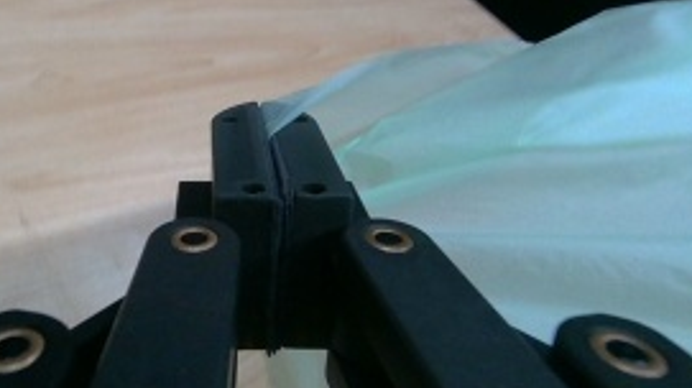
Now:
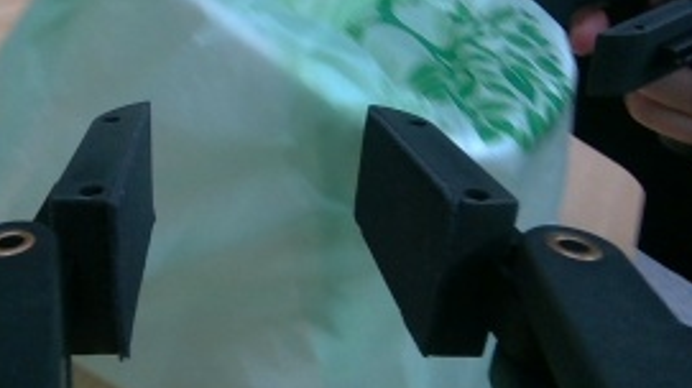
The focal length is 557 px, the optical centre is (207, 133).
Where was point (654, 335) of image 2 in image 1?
on the gripper
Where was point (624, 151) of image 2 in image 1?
out of view
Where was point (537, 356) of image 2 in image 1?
on the gripper
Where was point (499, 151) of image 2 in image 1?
out of view
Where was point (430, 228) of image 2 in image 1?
on the gripper
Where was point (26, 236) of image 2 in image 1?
on the gripper
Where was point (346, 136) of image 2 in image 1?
out of view
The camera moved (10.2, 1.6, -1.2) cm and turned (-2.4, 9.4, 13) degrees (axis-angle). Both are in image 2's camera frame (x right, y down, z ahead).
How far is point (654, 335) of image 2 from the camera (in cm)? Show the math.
Same point in image 1: it moves with the camera, so can't triangulate
Depth ≈ 5.4 cm
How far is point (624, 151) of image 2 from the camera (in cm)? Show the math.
Same point in image 1: out of view, so can't triangulate
Depth ≈ 115.3 cm
